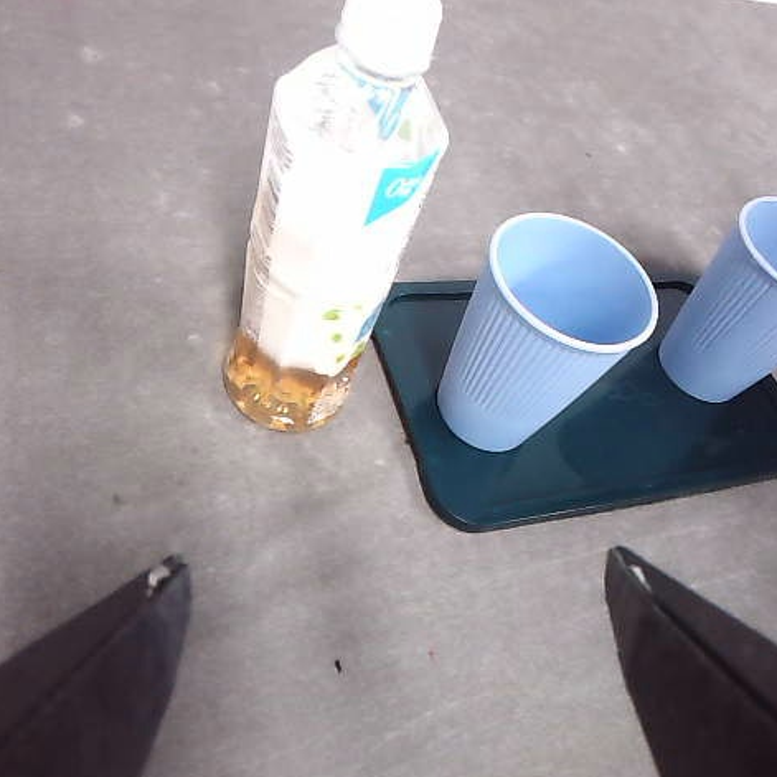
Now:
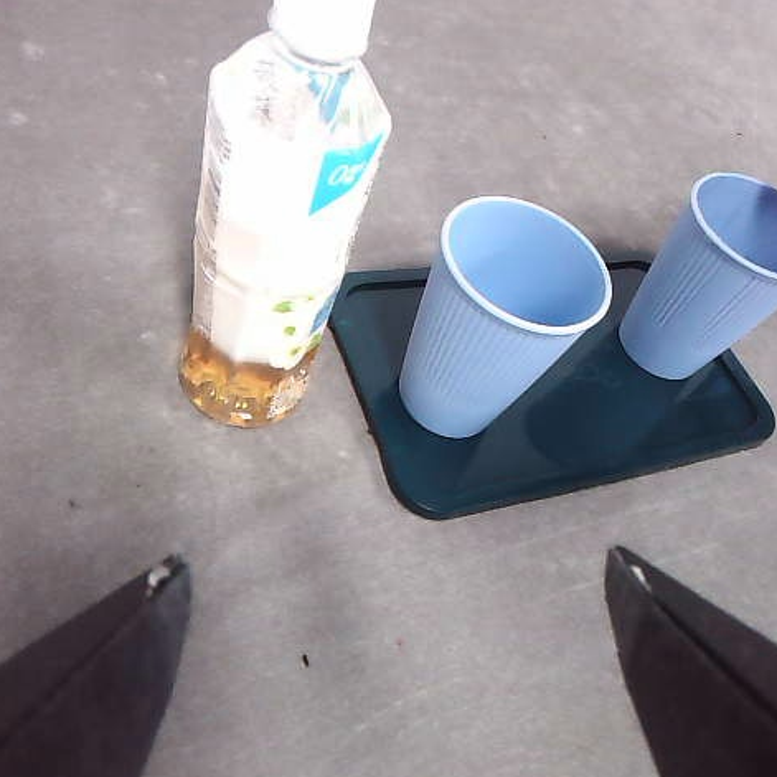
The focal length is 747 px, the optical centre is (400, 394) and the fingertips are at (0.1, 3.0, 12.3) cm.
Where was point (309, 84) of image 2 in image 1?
[371, 99]
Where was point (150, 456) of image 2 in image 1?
[193, 456]
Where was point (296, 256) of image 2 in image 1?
[348, 266]
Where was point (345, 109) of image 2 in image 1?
[405, 124]
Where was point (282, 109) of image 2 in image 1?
[344, 122]
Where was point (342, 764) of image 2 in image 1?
[371, 771]
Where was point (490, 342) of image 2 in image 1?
[533, 357]
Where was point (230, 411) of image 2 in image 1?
[271, 415]
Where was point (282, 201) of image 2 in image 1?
[338, 211]
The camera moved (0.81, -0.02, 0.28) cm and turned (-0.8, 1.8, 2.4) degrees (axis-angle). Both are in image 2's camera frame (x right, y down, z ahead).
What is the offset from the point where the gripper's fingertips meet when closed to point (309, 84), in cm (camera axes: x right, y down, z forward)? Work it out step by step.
In image 1: (371, 99)
Lens distortion: small
Without the rotation = (371, 99) rotated by (0.8, -1.8, -2.4) degrees = (335, 88)
Disparity in x = 335 - 309 = 26 px
Pixels from centre = 335 - 400 = -65 px
Depth = (focal length * move right - pixels from centre * move ahead) / disparity = (747 * 0.81 - (-65) * 0.28) / 26 = (605.07 - (-18.2)) / 26 = 623.27 / 26 = 24.0 cm
Right of the camera = (x - centre x) * depth / focal length = (309 - 400) * 24.0 / 747 = -2.9 cm
Down from the camera = (y - centre y) * depth / focal length = (84 - 394) * 24.0 / 747 = -10.0 cm
Offset = (right, down, depth) - fingertips = (-2.9, -10.0, 24.0) - (0.1, 3.0, 12.3) = (-3.0, -13.0, 11.7) cm
Is that point where the fingertips would close? no
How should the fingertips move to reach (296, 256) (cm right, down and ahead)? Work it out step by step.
In image 1: (348, 266)
Lens distortion: small
Without the rotation = (348, 266) rotated by (0.8, -1.8, -2.4) degrees = (319, 258)
Disparity in x = 319 - 296 = 23 px
Pixels from centre = 319 - 400 = -81 px
Depth = (focal length * move right - pixels from centre * move ahead) / disparity = (747 * 0.81 - (-81) * 0.28) / 23 = (605.07 - (-22.68)) / 23 = 627.75 / 23 = 27.3 cm
Right of the camera = (x - centre x) * depth / focal length = (296 - 400) * 27.3 / 747 = -3.8 cm
Down from the camera = (y - centre y) * depth / focal length = (256 - 394) * 27.3 / 747 = -5.0 cm
Offset = (right, down, depth) - fingertips = (-3.8, -5.0, 27.3) - (0.1, 3.0, 12.3) = (-3.9, -8.0, 15.0) cm
Is that point where the fingertips would close? no
